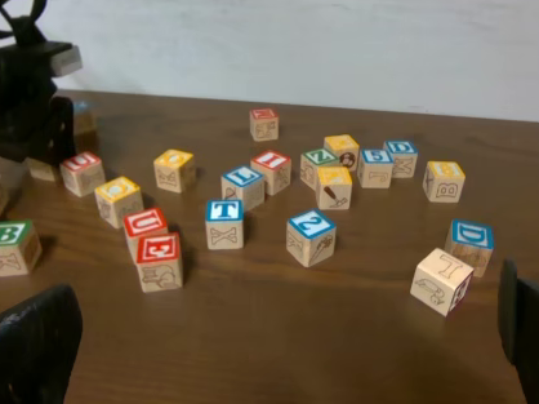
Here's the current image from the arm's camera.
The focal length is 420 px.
**Question:** If a scanner moves across this frame left to right, which of the block near (442, 274) or the red-faced cube near (271, 164) gets scanned earlier?
**Answer:** The red-faced cube

**Question:** To bring the green-bordered cube near (10, 243) toward the red-faced cube near (271, 164), should the gripper drag it rightward in the image?
**Answer:** Yes

**Question:** Counting sideways only, which of the block near (442, 274) or the green-bordered cube near (10, 243) sits farther from the left side of the frame?
**Answer:** The block

